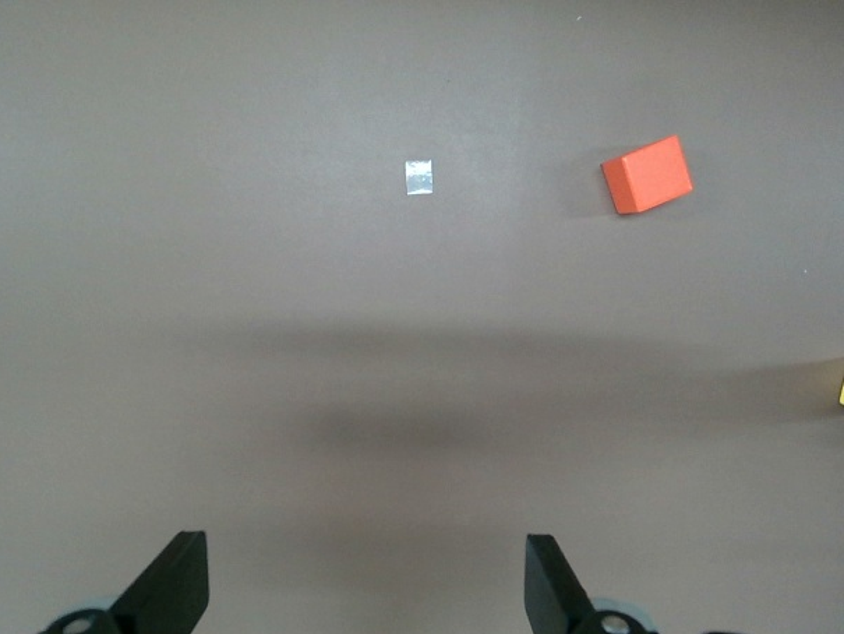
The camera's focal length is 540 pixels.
How far past the fingertips, in the pointing direction, is the red block?
A. 50.9 cm
B. 30.5 cm
B. 30.5 cm
How far should you strafe to line up with the red block?
A. left: 21.9 cm
B. right: 21.9 cm
B. right: 21.9 cm
In the gripper frame, where vertically is the red block compared with the gripper's line of pointing?
A. down: 17.6 cm
B. up: 17.6 cm
B. up: 17.6 cm
